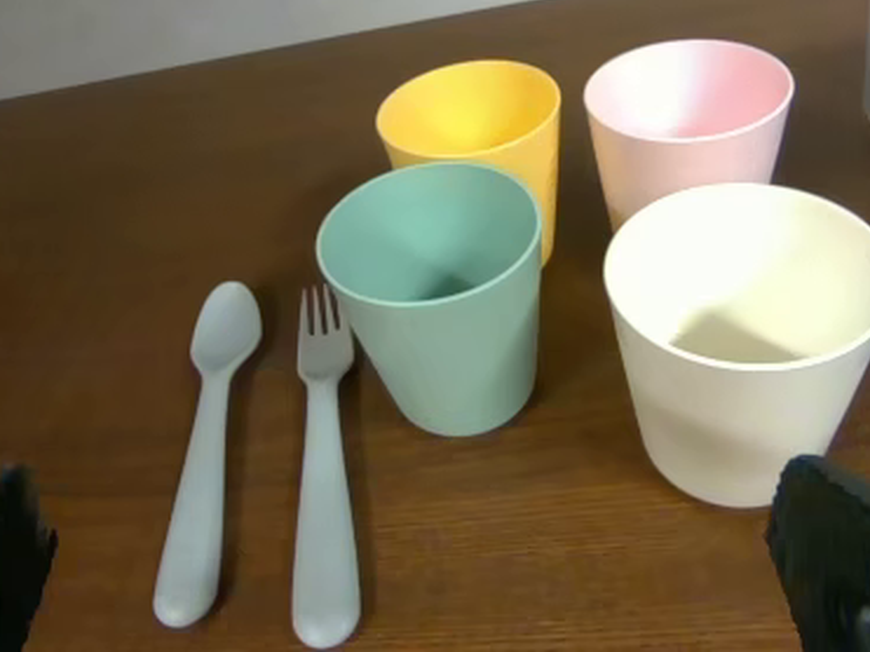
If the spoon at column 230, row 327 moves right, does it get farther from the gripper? No
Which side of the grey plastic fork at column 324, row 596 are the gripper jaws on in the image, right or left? Right
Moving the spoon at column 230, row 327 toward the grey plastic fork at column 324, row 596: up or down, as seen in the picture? Down
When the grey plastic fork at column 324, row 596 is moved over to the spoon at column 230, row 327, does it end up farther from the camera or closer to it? Farther
